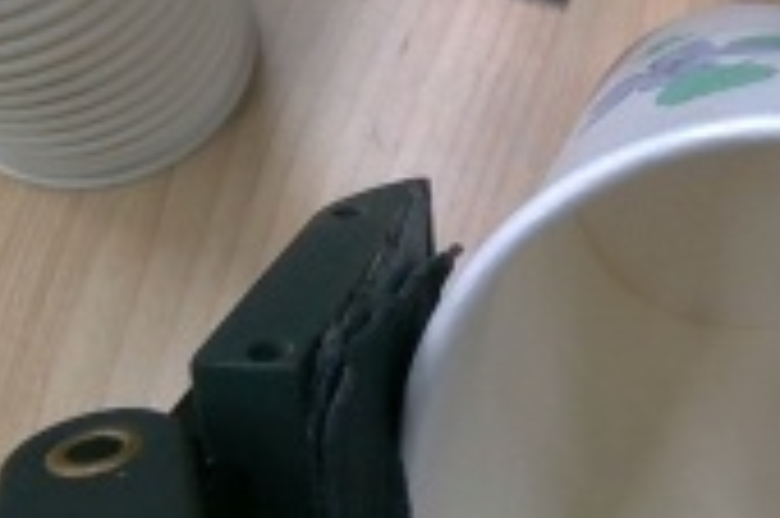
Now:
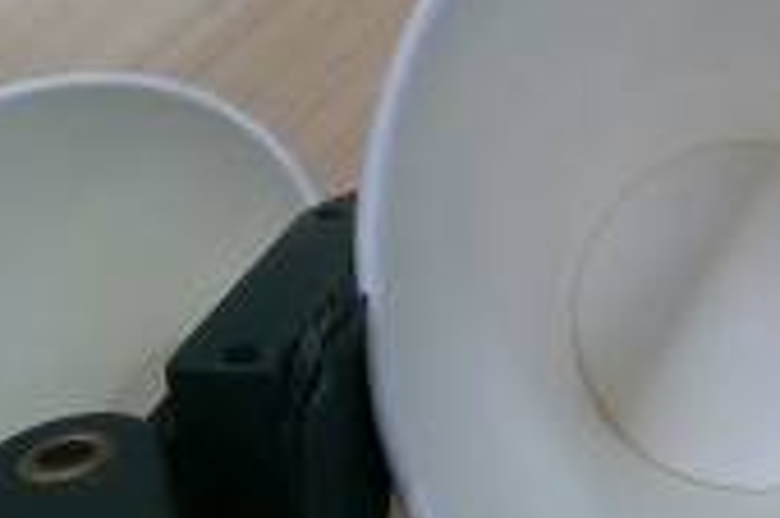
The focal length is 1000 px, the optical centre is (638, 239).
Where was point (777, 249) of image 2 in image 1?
out of view
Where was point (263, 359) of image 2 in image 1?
on the gripper
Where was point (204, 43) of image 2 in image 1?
out of view
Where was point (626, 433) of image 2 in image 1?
out of view
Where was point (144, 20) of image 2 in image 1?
out of view
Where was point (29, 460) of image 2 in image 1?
on the gripper
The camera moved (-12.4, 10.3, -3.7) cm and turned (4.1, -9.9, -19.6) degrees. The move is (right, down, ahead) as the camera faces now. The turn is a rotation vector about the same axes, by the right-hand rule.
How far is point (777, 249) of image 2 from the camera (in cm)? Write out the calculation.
Match in image 1: out of view, so can't triangulate
Depth by eye: about 13.8 cm
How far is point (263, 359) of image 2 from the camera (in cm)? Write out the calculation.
Match in image 1: it moves with the camera, so can't triangulate
Depth by eye: about 7.0 cm
